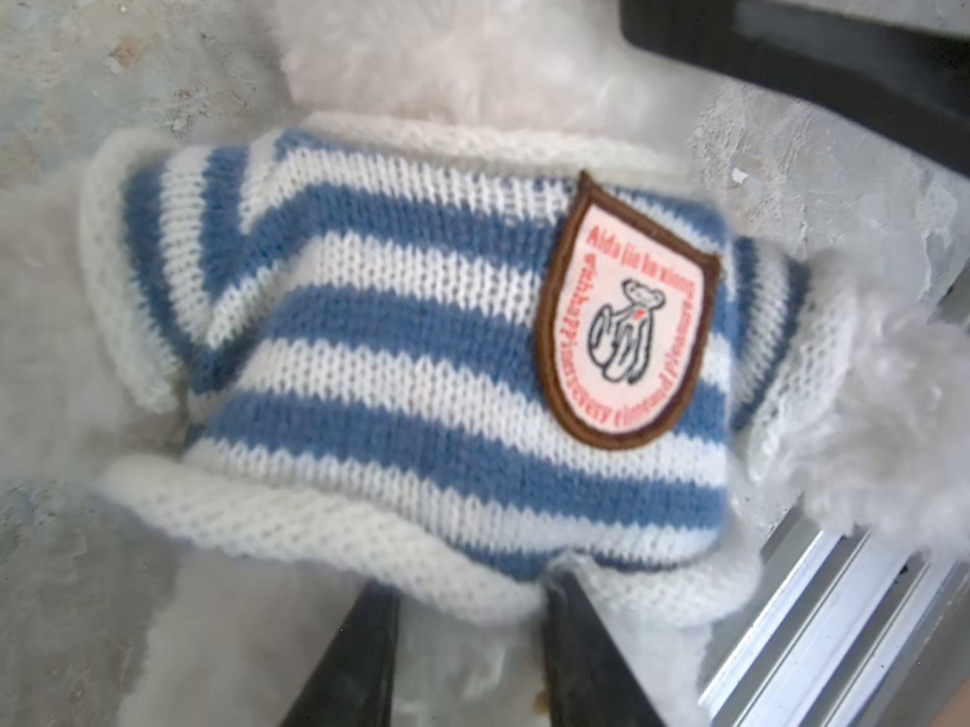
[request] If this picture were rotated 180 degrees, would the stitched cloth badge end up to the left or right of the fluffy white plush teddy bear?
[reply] Left
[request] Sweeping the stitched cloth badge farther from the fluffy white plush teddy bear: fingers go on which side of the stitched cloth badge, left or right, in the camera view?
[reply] Left
